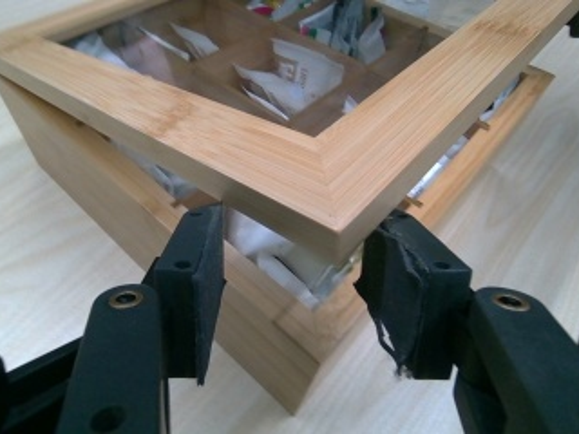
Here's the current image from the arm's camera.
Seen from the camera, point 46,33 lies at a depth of 0.21 m.
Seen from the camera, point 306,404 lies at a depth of 0.18 m.
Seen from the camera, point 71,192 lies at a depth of 0.23 m.
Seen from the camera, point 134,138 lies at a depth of 0.12 m.
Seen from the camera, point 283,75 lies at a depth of 0.24 m.
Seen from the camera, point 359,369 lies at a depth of 0.19 m.
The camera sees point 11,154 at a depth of 0.26 m.
